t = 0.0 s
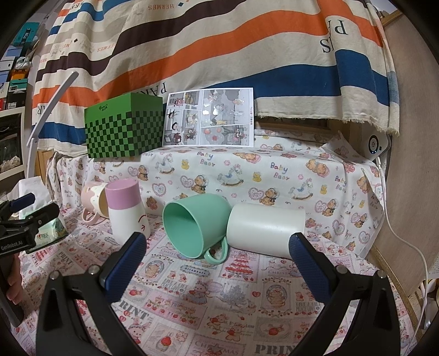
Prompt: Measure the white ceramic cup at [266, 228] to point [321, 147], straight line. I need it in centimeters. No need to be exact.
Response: 23

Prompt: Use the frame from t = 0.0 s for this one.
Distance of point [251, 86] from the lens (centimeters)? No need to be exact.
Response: 36

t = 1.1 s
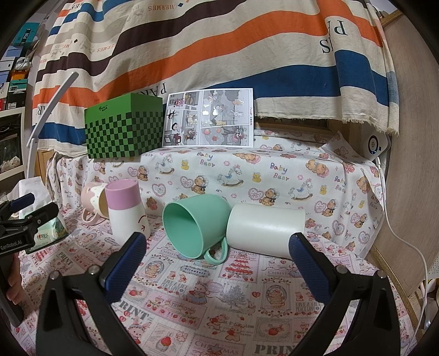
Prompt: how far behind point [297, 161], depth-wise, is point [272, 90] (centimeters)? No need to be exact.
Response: 4

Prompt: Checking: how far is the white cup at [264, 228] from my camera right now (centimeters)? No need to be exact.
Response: 22

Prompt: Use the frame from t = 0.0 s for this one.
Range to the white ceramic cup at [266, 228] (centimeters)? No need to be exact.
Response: 22

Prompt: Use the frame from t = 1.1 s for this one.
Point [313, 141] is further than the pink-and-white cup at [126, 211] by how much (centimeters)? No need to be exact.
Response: 11

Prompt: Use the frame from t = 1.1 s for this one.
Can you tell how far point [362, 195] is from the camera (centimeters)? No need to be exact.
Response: 24

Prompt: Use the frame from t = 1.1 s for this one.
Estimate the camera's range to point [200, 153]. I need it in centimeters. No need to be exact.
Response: 30

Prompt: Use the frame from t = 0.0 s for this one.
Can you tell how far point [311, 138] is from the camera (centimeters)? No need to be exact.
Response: 35

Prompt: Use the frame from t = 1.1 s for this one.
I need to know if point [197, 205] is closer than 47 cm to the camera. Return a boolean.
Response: true

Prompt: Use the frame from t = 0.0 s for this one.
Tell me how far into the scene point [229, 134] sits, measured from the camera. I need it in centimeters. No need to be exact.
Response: 37

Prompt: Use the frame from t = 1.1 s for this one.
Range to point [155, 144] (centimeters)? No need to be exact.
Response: 38

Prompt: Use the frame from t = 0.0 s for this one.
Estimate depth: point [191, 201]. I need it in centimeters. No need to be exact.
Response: 23

